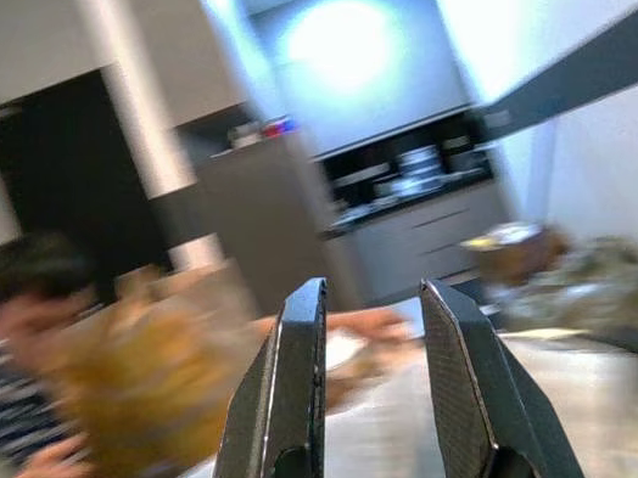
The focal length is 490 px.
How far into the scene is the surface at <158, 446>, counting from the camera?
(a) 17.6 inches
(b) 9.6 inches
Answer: (a) 17.6 inches
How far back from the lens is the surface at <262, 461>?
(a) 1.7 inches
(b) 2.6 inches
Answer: (b) 2.6 inches
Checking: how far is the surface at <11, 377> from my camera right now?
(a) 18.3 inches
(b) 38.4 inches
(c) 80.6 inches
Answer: (b) 38.4 inches
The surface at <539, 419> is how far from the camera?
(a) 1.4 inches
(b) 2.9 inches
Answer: (b) 2.9 inches
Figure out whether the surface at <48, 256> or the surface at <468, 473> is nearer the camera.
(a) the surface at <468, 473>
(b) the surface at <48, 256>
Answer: (a) the surface at <468, 473>
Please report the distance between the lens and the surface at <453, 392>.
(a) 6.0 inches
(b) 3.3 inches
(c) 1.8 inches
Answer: (b) 3.3 inches
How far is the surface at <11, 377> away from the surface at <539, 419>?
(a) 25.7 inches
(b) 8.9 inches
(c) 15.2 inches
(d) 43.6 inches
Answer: (d) 43.6 inches
